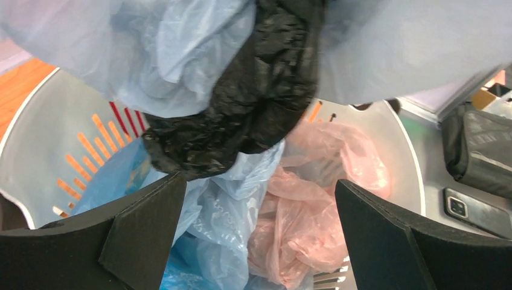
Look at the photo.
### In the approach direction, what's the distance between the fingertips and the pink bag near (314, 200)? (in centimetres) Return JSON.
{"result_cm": 6.8}

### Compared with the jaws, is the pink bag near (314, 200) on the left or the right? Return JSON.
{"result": "right"}

